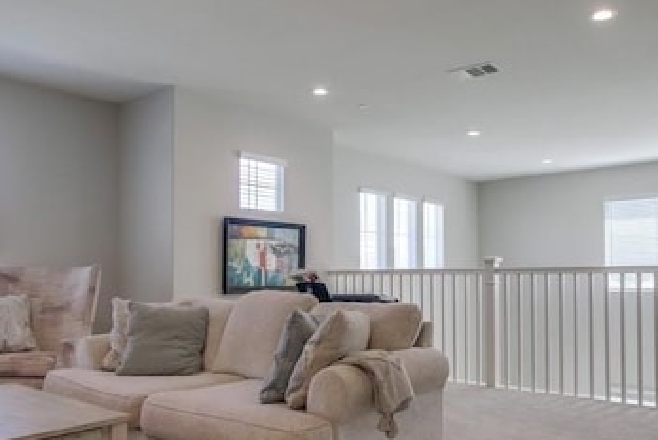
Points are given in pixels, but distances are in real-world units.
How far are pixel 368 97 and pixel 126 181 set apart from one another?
7.86ft

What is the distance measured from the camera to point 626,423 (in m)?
3.63

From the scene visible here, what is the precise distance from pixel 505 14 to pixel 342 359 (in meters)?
2.41

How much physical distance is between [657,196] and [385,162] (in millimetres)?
3840

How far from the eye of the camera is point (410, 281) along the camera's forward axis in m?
6.27

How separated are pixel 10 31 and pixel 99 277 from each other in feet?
6.43

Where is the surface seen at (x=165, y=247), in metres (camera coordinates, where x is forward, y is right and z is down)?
(5.23, -1.38, 0.25)

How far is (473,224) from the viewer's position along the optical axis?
9794 mm

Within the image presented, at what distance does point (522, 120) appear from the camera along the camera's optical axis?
19.8 feet

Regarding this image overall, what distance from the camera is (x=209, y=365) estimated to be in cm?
354

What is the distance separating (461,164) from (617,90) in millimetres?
3493

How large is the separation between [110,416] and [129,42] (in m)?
2.84

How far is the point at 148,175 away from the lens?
217 inches

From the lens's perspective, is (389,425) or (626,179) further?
(626,179)

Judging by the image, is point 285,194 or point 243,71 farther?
point 285,194

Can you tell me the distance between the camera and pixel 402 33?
13.2ft

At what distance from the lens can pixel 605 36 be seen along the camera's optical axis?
12.8 feet

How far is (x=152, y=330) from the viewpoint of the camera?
3.50 meters

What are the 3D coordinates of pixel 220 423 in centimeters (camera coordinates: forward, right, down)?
(246, -44, 86)

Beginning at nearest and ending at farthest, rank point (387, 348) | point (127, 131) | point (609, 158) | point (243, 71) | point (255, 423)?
point (255, 423), point (387, 348), point (243, 71), point (127, 131), point (609, 158)

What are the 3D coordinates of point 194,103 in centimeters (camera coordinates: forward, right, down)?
(547, -116, -101)

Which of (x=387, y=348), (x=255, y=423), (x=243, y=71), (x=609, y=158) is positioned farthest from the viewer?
(x=609, y=158)

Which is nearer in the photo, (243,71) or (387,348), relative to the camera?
(387,348)
